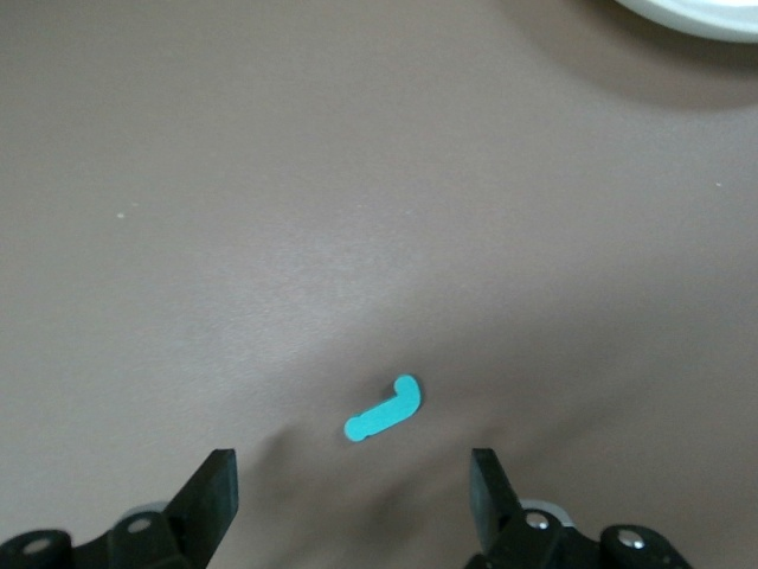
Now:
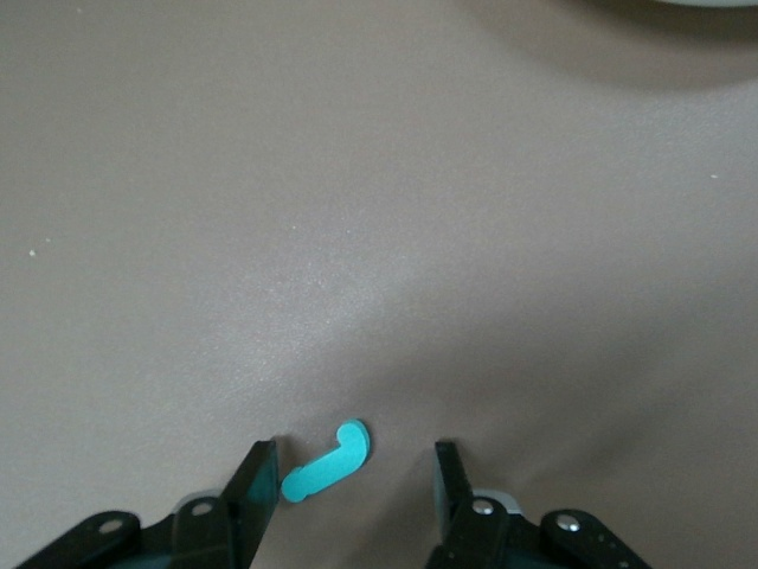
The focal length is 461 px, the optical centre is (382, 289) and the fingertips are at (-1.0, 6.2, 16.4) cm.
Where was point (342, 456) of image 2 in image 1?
[399, 404]
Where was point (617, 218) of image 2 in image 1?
[636, 215]
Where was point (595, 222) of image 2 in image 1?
[617, 217]
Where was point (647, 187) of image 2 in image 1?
[662, 190]
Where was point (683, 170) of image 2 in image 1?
[694, 177]
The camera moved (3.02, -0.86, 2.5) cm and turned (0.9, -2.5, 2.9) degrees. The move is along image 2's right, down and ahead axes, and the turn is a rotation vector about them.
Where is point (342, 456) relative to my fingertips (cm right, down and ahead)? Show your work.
Match in image 1: (399, 404)
Lens distortion: small
With the camera's turn undone = (399, 404) rotated by (-0.9, 2.5, -2.9) degrees = (425, 411)
Parallax in x = 425 − 342 = 83 px
Pixels from centre = 425 − 382 = 43 px
Depth = (focal length × move right − pixels from centre × move ahead) ÷ parallax = (461 × 3.02 − 43 × 2.5) ÷ 83 = (1392.22 − 107.5) ÷ 83 = 1284.72 ÷ 83 = 15.5 cm
Right of the camera = (x − centre x) × depth ÷ focal length = (342 − 382) × 15.5 ÷ 461 = -1.3 cm
Down from the camera = (y − centre y) × depth ÷ focal length = (456 − 289) × 15.5 ÷ 461 = 5.6 cm
Offset = (right, down, depth) − fingertips = (-1.3, 5.6, 15.5) − (-1.0, 6.2, 16.4) = (-0.3, -0.6, -0.9) cm
If I closed now, would that point be between the fingertips? yes
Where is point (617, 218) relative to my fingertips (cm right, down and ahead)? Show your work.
Match in image 1: (636, 215)
Lens distortion: small
With the camera's turn undone = (636, 215) rotated by (-0.9, 2.5, -2.9) degrees = (658, 207)
Parallax in x = 658 − 617 = 41 px
Pixels from centre = 658 − 382 = 276 px
Depth = (focal length × move right − pixels from centre × move ahead) ÷ parallax = (461 × 3.02 − 276 × 2.5) ÷ 41 = (1392.22 − 690) ÷ 41 = 702.22 ÷ 41 = 17.1 cm
Right of the camera = (x − centre x) × depth ÷ focal length = (617 − 382) × 17.1 ÷ 461 = 8.7 cm
Down from the camera = (y − centre y) × depth ÷ focal length = (218 − 289) × 17.1 ÷ 461 = -2.6 cm
Offset = (right, down, depth) − fingertips = (8.7, -2.6, 17.1) − (-1.0, 6.2, 16.4) = (9.7, -8.8, 0.7) cm
If I closed now, would that point be between the fingertips? no
